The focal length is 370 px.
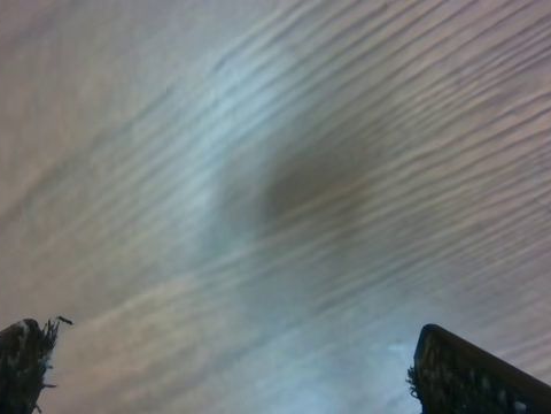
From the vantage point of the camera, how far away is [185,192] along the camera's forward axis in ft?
0.878

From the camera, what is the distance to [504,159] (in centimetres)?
26.3

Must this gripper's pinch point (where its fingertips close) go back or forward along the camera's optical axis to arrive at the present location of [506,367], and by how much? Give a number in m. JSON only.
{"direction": "back", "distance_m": 0.019}

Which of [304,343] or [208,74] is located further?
[304,343]

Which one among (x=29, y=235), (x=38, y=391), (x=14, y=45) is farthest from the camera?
(x=29, y=235)

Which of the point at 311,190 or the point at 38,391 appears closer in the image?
the point at 38,391

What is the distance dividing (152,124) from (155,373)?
0.198 m

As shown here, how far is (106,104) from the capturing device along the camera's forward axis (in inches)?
10.09

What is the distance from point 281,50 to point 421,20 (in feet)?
0.296

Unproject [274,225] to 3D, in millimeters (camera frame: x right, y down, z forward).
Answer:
(-1, 14, 272)

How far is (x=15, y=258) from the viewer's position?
0.278 m

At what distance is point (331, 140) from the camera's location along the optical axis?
10.26 inches

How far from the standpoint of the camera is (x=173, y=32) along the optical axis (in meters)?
0.248

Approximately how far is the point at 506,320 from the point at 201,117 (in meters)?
0.261

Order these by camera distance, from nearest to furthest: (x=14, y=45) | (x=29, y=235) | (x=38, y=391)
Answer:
(x=38, y=391), (x=14, y=45), (x=29, y=235)

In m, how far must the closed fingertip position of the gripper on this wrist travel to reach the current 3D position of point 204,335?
0.209

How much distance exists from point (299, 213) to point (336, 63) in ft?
0.341

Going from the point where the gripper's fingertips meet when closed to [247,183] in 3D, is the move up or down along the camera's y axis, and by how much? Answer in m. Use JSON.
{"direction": "up", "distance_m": 0.051}

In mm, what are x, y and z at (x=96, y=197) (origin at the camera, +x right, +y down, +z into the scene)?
(-135, -7, 269)

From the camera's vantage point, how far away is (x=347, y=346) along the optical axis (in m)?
0.288

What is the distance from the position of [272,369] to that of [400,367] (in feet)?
0.315

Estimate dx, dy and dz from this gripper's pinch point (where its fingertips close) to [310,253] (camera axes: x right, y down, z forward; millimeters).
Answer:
(35, -1, 181)

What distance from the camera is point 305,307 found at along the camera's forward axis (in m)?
0.283

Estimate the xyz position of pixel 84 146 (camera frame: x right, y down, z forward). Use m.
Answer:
(-0.141, -0.045, 0.262)

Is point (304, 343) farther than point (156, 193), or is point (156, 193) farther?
point (304, 343)

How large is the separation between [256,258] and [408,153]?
0.420ft

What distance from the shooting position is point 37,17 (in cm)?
24.6
